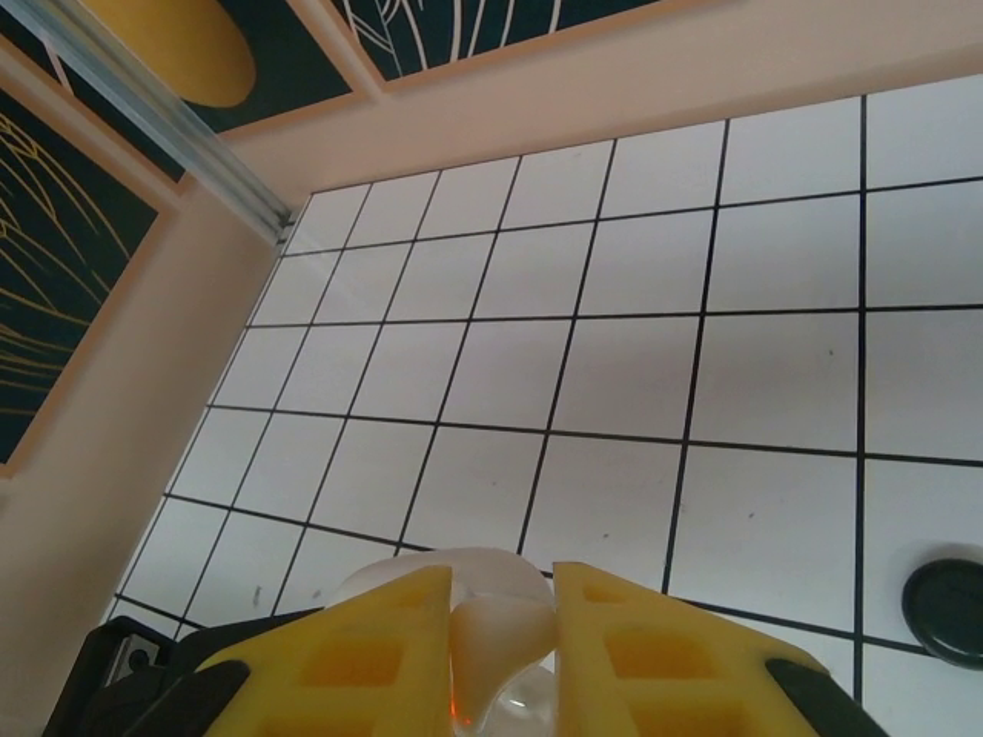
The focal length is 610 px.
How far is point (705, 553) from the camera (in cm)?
36.0
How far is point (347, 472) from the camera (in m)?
0.518
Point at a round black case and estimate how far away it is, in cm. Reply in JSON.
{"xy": [948, 610], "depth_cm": 28.4}
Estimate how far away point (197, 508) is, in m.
0.581
